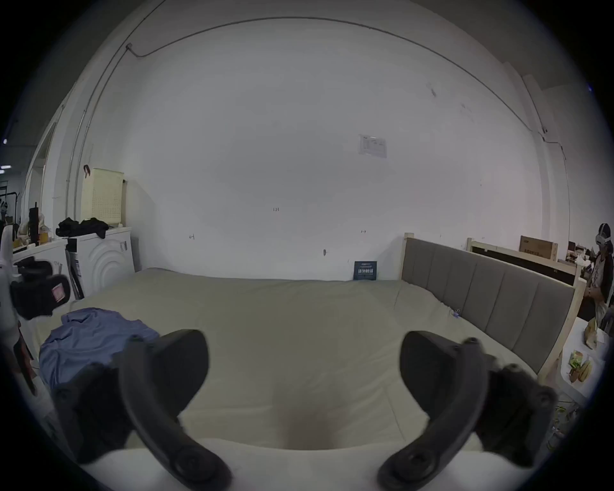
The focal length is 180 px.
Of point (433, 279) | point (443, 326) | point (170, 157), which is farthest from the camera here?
point (170, 157)

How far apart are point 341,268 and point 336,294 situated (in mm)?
336

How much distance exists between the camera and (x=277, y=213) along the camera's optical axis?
3.888 ft

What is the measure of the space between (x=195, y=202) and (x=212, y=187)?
0.17m

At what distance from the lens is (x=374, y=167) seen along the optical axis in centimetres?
117.2

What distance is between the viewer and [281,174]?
1147 millimetres

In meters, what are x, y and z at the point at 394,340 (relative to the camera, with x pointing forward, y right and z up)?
(0.540, 0.310, -0.337)

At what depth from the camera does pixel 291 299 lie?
0.90 meters

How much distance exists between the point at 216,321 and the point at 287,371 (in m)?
0.36

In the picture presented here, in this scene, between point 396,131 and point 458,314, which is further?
point 396,131

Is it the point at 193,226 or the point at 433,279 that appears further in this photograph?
the point at 193,226

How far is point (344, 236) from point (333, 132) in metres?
0.75

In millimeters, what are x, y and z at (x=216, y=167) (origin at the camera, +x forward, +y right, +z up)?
(1108, -638, 558)

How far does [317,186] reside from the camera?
117.4 centimetres

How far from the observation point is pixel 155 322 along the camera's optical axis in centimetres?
51.8

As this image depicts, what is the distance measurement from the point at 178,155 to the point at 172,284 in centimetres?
96.3

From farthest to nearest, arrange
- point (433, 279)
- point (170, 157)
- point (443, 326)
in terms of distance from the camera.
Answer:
1. point (170, 157)
2. point (433, 279)
3. point (443, 326)

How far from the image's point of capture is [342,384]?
0.38m

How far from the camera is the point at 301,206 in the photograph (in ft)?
3.90

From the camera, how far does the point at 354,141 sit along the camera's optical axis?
3.730ft

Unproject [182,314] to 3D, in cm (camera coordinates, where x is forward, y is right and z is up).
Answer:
(61.9, -53.2, -29.3)

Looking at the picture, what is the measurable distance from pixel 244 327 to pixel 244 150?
1.10m
